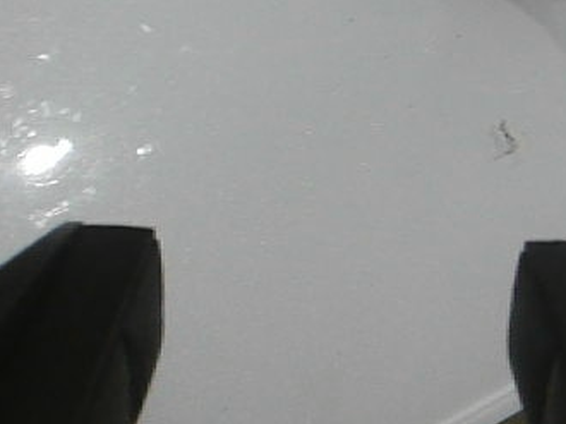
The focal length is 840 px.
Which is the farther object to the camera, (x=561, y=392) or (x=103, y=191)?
(x=103, y=191)

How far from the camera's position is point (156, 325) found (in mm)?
115

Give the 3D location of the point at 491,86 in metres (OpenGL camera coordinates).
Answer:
(0.099, 0.059, -0.390)

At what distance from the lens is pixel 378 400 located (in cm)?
33.8

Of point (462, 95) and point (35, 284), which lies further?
point (462, 95)

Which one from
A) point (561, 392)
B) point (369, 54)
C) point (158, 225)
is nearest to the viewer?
point (561, 392)

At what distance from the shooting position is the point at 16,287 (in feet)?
0.318

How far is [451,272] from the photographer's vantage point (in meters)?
0.356

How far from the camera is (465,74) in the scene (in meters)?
0.393

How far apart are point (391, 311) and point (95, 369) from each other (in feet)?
0.891

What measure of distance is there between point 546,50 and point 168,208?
19.4cm

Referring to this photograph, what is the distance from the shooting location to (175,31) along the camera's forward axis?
1.346 ft

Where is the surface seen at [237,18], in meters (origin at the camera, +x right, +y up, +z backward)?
(-0.023, 0.096, -0.412)

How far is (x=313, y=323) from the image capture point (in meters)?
0.351

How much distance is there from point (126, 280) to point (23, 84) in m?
0.325

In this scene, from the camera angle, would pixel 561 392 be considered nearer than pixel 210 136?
Yes

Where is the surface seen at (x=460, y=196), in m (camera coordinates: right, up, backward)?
(0.078, 0.006, -0.369)

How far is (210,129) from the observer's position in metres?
0.388

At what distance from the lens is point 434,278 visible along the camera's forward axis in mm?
355

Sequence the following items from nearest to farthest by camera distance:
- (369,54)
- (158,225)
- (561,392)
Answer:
(561,392) < (158,225) < (369,54)

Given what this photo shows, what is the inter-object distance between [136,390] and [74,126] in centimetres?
30.4

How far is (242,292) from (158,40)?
0.442ft

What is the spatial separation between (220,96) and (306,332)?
118mm
